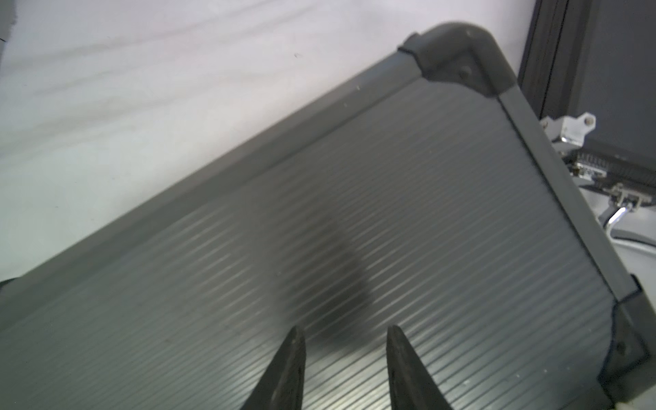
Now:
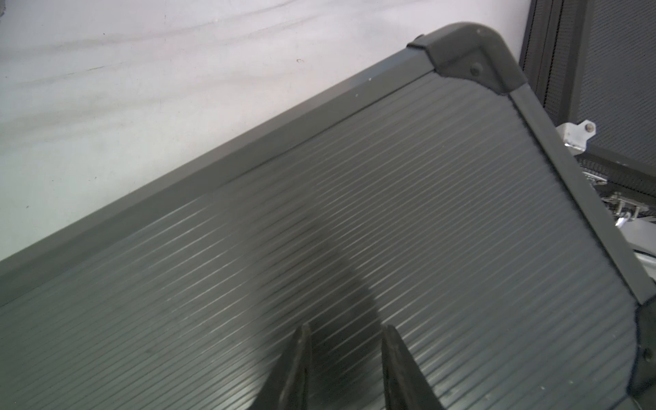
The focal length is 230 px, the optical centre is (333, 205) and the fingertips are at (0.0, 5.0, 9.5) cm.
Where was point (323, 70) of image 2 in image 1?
[320, 63]
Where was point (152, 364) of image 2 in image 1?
[171, 351]
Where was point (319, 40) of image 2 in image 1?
[316, 33]
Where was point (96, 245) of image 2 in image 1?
[119, 249]
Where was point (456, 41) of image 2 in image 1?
[445, 44]
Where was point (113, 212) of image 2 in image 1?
[135, 218]
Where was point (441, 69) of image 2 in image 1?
[429, 74]
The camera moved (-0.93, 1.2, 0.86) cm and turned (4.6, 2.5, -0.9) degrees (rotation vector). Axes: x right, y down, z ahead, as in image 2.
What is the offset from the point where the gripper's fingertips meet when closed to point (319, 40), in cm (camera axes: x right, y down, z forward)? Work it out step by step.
In image 1: (316, 33)
Lens distortion: small
Without the rotation = (316, 33) rotated by (-4.6, -2.5, 0.9) degrees = (309, 59)
Disparity in y = 59 - 40 = 19 px
Pixels from centre = 59 - 205 = -146 px
Depth = (focal length * move down - pixels from centre * move ahead) / disparity = (230 * 1.2 - (-146) * 0.86) / 19 = (276 - (-125.56)) / 19 = 401.56 / 19 = 21.1 cm
Right of the camera ≈ -1.3 cm
Down from the camera ≈ -14.2 cm
From the fingertips = (right, down, depth) - fingertips = (-1.3, -14.2, 21.1) - (0.0, 5.0, 9.5) = (-1.3, -19.2, 11.6) cm
Would the fingertips close on that exact spot? no
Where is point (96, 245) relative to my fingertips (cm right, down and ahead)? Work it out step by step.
In image 1: (119, 249)
Lens distortion: small
Without the rotation = (119, 249) rotated by (-4.6, -2.5, 0.9) degrees = (94, 267)
Disparity in y = 267 - 245 = 22 px
Pixels from centre = 267 - 205 = 62 px
Depth = (focal length * move down - pixels from centre * move ahead) / disparity = (230 * 1.2 - 62 * 0.86) / 22 = (276 - 53.32) / 22 = 222.68 / 22 = 10.1 cm
Right of the camera = (x - centre x) * depth / focal length = (96 - 333) * 10.1 / 230 = -10.4 cm
Down from the camera = (y - centre y) * depth / focal length = (245 - 205) * 10.1 / 230 = 1.8 cm
From the fingertips = (right, down, depth) - fingertips = (-10.4, 1.8, 10.1) - (0.0, 5.0, 9.5) = (-10.4, -3.2, 0.6) cm
Would the fingertips close on that exact spot? no
